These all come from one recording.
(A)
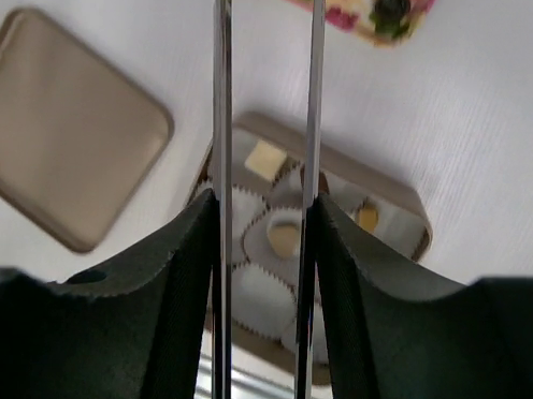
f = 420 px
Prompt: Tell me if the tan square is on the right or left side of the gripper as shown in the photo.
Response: left

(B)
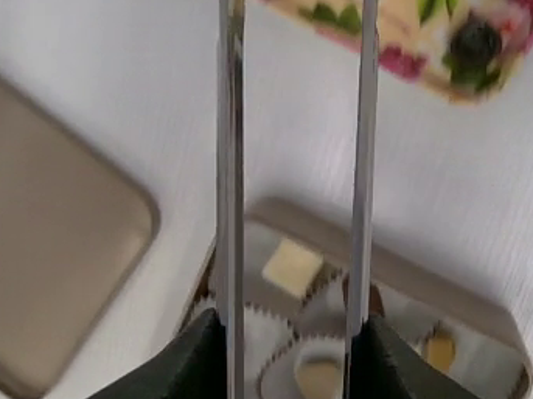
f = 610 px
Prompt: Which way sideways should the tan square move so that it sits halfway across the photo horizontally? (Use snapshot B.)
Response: right

